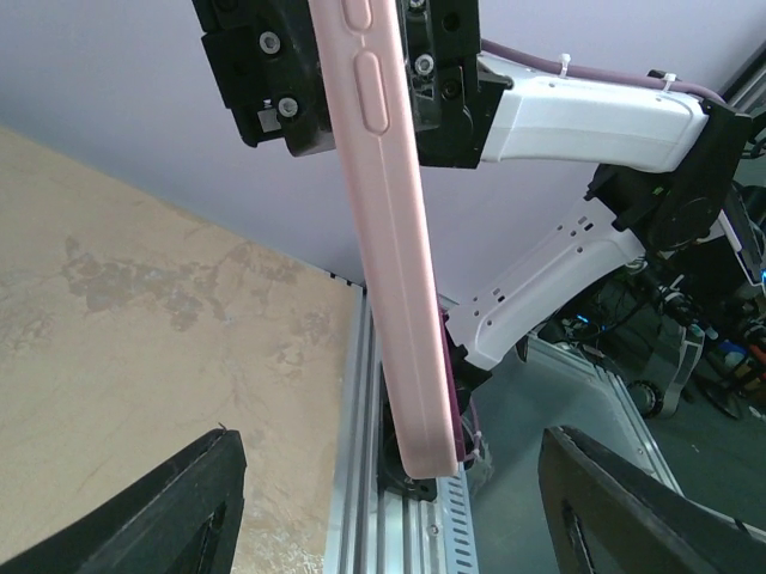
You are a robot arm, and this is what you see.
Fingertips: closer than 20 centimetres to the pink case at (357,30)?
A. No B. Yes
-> B.
